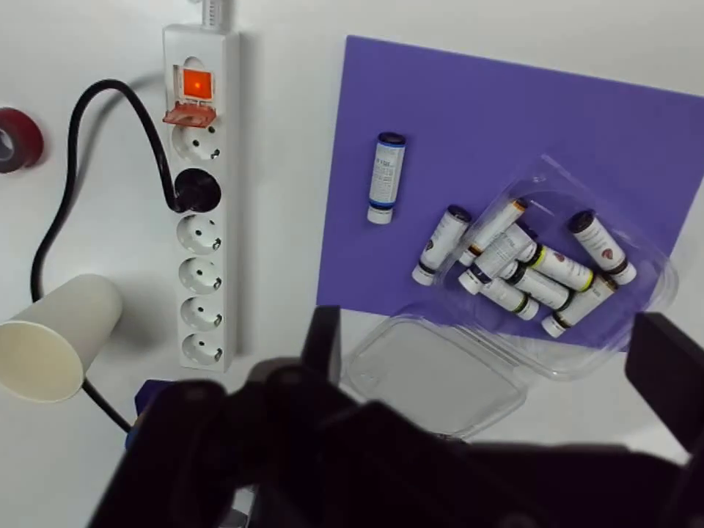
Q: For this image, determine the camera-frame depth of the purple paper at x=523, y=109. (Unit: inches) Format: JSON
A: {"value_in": 17.5}
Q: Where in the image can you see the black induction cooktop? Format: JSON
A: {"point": null}
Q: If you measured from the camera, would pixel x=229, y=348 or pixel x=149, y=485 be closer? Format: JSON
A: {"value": "pixel x=149, y=485"}
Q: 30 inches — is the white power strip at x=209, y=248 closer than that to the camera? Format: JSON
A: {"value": true}
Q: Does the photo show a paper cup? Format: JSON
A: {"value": true}
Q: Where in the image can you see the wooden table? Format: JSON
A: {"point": null}
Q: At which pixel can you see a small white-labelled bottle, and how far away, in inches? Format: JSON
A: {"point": [387, 177], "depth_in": 18.1}
